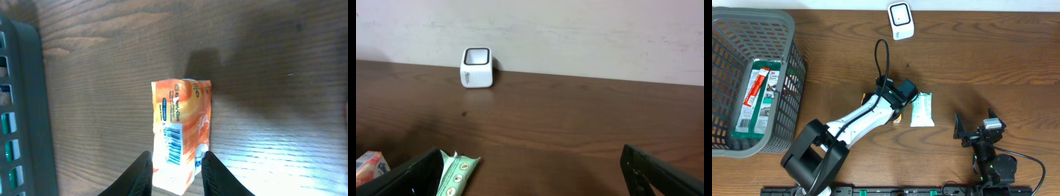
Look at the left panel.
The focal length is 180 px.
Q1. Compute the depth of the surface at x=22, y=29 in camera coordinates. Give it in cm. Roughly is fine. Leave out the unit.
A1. 25

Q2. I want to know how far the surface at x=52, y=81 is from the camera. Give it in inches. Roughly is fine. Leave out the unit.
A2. 10

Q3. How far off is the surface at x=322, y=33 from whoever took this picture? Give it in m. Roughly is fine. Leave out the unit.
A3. 0.11

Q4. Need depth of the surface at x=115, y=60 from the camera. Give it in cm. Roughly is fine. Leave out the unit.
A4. 20

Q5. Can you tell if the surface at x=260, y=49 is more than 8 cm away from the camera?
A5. Yes.

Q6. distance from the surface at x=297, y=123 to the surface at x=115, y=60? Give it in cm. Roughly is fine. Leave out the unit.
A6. 18

